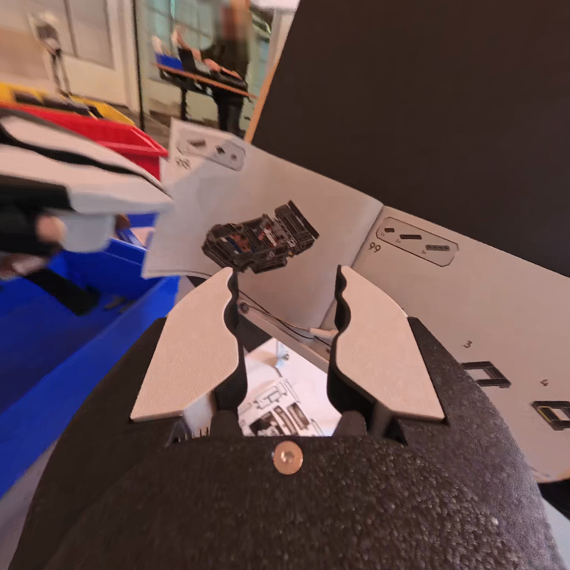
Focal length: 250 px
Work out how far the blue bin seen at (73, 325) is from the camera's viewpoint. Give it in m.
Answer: I'd estimate 0.354 m.
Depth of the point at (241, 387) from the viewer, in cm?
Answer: Its depth is about 7.4 cm.
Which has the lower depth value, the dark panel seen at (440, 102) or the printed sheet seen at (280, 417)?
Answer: The dark panel is the nearer one.
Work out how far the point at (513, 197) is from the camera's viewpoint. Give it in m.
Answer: 0.152 m from the camera.
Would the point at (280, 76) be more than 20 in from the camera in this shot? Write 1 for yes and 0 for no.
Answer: 0
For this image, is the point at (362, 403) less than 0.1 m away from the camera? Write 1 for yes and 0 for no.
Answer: 1
